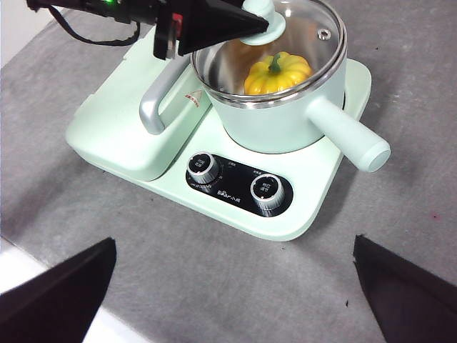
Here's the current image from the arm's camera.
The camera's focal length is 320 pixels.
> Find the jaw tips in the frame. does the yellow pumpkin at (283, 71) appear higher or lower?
higher
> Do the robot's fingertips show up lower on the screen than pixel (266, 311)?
no
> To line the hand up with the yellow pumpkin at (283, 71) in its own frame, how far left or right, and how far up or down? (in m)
right 0.054 meters, up 0.045 meters
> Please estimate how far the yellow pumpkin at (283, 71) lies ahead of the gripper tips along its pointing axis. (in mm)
271 millimeters
